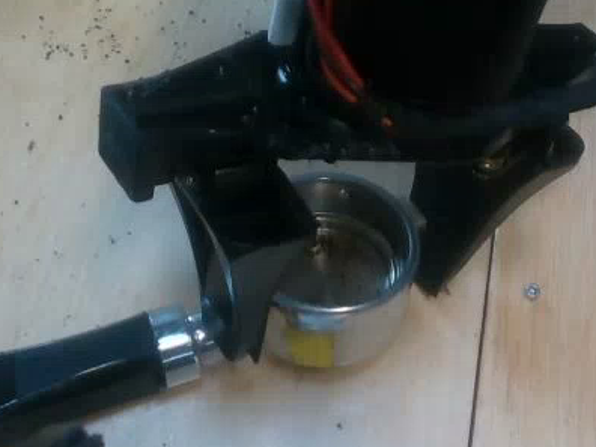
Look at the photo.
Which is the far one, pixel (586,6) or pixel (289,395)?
pixel (586,6)
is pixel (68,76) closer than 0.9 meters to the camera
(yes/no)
yes
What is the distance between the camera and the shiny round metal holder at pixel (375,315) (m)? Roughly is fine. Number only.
0.28
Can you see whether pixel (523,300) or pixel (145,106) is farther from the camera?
pixel (523,300)
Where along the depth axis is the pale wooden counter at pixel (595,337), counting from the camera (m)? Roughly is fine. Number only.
0.32
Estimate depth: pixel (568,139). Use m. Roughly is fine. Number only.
0.28
